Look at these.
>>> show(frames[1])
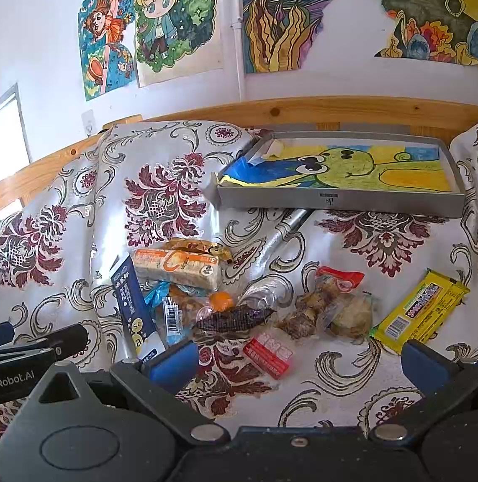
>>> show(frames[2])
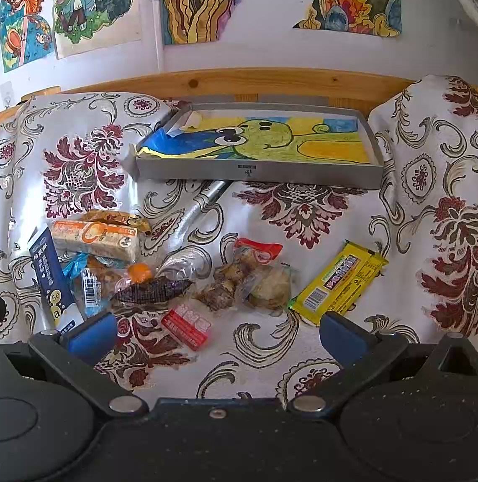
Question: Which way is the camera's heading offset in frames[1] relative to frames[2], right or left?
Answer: left

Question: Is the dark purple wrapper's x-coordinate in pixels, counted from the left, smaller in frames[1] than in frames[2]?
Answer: no

